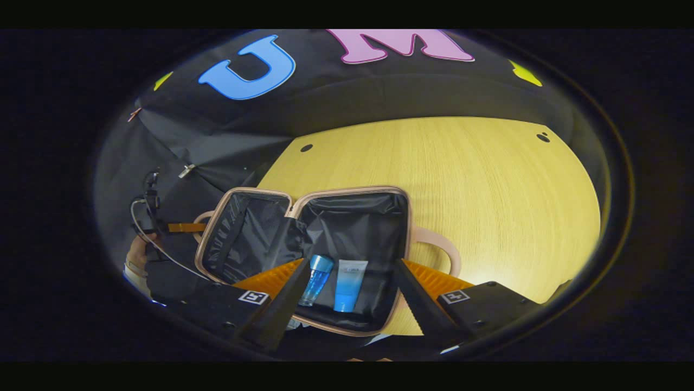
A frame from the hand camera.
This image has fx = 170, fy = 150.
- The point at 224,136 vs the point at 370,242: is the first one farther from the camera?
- Yes.
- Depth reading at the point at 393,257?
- 25.7 centimeters.
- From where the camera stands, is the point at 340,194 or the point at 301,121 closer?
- The point at 340,194.
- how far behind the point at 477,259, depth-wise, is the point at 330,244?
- 12.1 centimeters.
